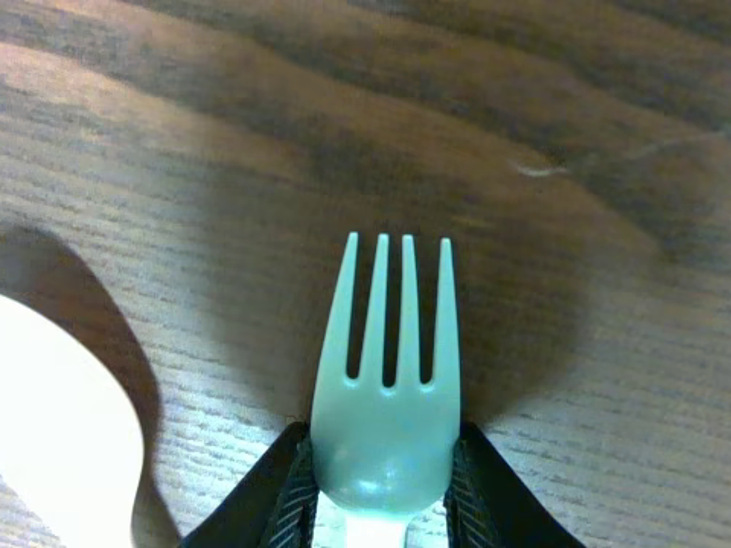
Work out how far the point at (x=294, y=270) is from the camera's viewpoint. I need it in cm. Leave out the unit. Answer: 8.9
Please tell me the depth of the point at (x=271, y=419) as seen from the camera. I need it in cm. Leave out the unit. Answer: 9.9
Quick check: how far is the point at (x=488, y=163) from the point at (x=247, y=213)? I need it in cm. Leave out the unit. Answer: 4.1
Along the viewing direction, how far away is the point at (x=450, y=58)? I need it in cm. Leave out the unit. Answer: 7.5
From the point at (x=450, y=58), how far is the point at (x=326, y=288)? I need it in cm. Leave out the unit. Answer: 4.3
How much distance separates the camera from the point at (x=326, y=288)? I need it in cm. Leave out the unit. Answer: 8.9
